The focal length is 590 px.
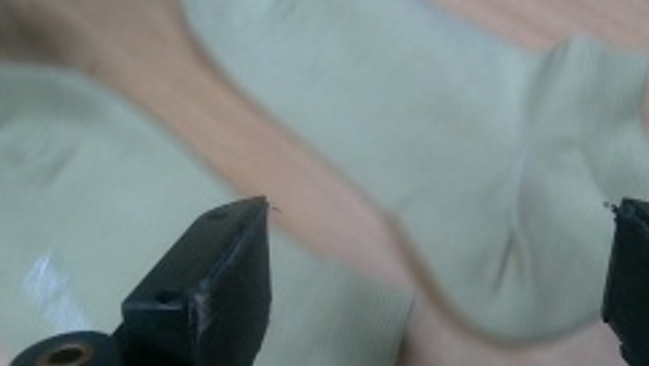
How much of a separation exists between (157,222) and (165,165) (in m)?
0.021

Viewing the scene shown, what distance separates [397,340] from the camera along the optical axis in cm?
15.4

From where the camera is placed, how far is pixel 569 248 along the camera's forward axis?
152 millimetres

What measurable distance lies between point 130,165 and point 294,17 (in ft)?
0.264

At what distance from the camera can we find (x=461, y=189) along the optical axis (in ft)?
0.550

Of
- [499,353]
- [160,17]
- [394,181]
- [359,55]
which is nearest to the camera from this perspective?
[499,353]

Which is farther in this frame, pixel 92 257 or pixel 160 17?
pixel 160 17

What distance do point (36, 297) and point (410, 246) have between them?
112 millimetres

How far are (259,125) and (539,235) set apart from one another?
0.320 ft

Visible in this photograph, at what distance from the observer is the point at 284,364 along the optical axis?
0.513 ft

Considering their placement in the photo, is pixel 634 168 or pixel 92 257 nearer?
pixel 634 168

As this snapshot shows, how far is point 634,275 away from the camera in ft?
0.296

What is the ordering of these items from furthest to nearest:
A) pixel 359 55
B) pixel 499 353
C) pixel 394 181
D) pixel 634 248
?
pixel 359 55 → pixel 394 181 → pixel 499 353 → pixel 634 248

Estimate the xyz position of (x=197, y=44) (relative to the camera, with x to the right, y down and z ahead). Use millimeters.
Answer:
(-46, -51, 225)

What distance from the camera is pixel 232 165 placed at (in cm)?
19.3

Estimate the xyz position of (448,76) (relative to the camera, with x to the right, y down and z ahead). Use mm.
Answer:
(39, -33, 184)

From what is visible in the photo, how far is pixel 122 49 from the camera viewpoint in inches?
9.03

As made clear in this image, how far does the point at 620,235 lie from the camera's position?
9.8 centimetres

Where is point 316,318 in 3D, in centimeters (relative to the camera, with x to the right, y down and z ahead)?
(-0.2, 3.8, 16.2)

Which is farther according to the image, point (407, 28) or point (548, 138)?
point (407, 28)

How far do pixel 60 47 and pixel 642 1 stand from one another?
0.216m

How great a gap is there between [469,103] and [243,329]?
11.6 cm

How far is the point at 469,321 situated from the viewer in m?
0.153
